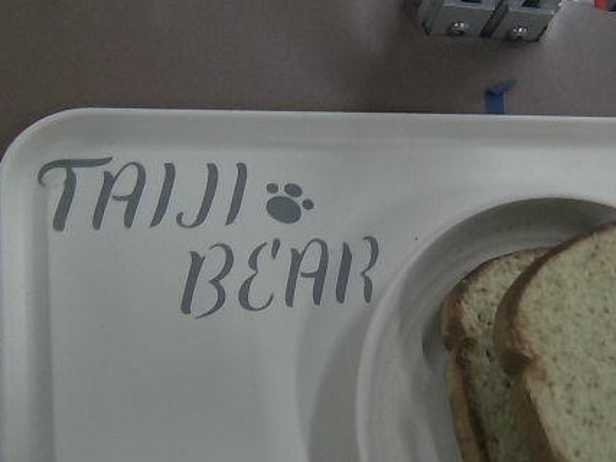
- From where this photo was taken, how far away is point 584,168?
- 0.330 meters
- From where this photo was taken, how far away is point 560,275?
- 0.237 meters
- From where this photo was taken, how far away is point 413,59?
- 0.334 meters
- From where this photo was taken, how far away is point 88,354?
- 0.249 meters
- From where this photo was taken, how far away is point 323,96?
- 0.316 meters
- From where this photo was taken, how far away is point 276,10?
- 0.328 meters
